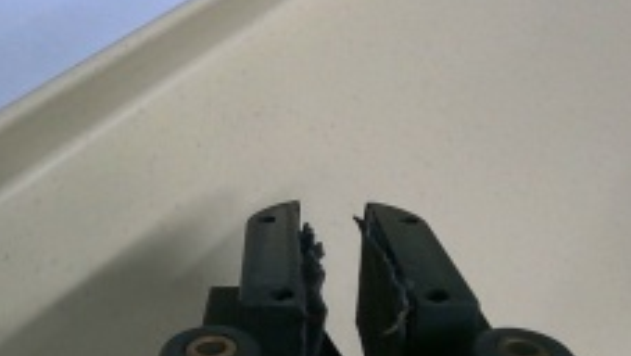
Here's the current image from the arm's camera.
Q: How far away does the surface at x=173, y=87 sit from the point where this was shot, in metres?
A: 0.13 m
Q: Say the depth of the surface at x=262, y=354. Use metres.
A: 0.07 m
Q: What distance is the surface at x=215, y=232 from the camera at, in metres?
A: 0.12 m
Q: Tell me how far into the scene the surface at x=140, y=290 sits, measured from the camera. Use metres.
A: 0.11 m
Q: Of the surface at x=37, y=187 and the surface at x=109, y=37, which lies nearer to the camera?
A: the surface at x=37, y=187
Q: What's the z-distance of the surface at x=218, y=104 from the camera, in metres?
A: 0.14 m
